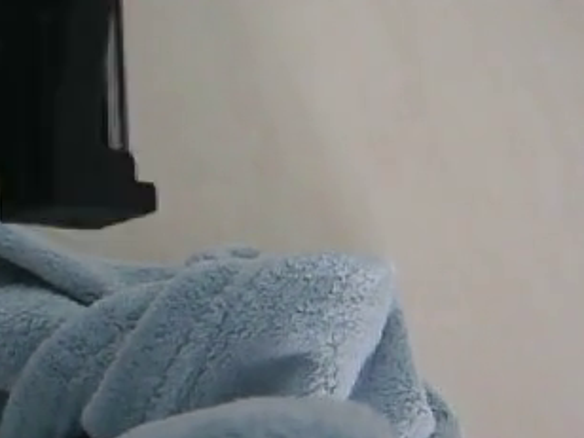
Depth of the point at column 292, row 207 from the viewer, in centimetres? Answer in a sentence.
The point at column 292, row 207 sits about 42.6 cm away.

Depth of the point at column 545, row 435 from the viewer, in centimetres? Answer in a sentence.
The point at column 545, row 435 sits about 40.4 cm away.

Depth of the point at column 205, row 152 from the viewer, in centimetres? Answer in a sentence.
The point at column 205, row 152 sits about 42.8 cm away.

